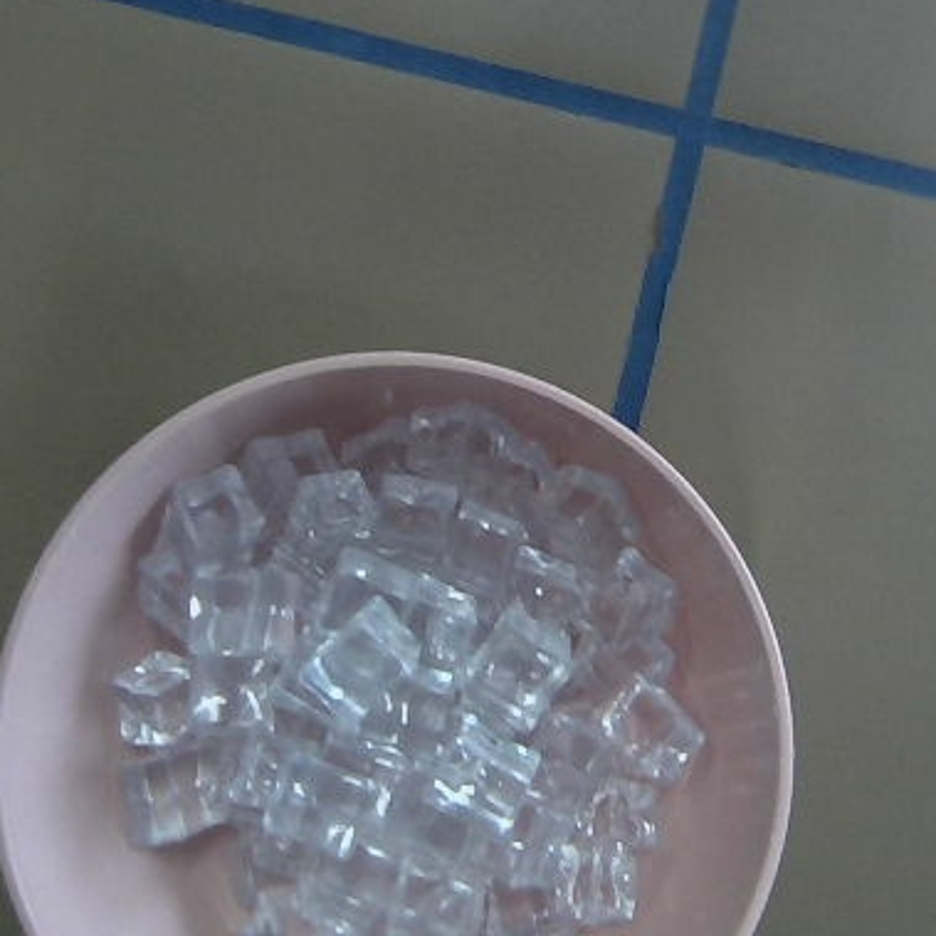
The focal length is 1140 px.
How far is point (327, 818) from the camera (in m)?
0.325
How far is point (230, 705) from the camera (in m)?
0.320
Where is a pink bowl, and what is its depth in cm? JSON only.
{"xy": [75, 875], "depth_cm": 30.3}
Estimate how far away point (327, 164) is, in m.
0.388
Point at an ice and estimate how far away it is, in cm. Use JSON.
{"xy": [156, 687], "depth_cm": 32.9}
